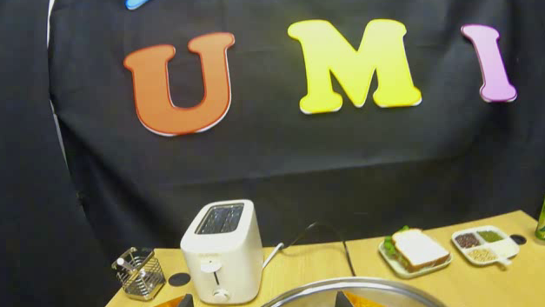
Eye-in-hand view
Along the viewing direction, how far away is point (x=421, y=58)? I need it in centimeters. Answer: 66.6
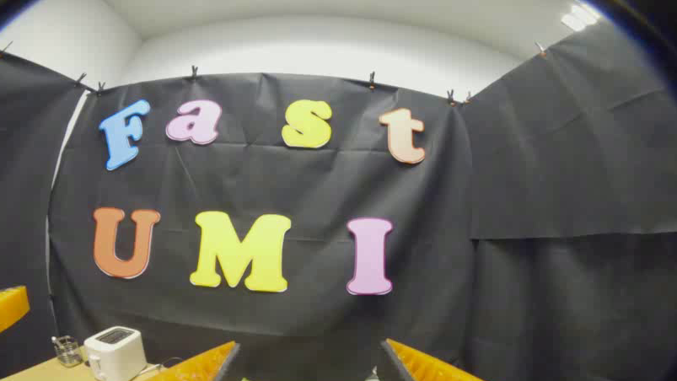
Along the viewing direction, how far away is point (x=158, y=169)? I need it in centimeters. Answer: 89.7
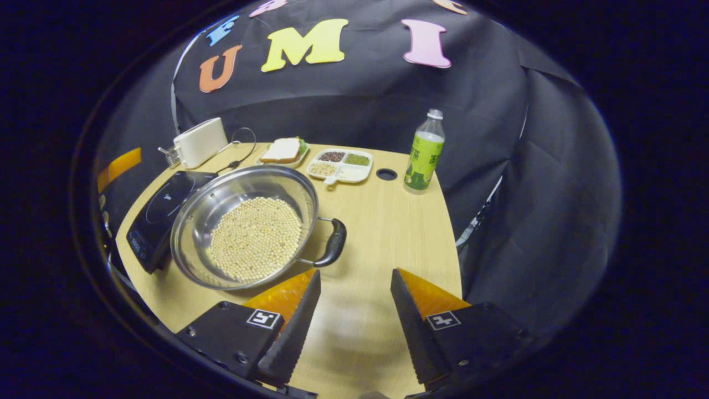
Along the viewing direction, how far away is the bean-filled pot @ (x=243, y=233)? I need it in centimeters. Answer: 29.2
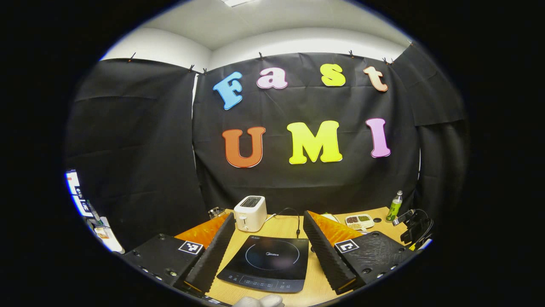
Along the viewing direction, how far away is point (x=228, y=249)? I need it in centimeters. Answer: 43.4
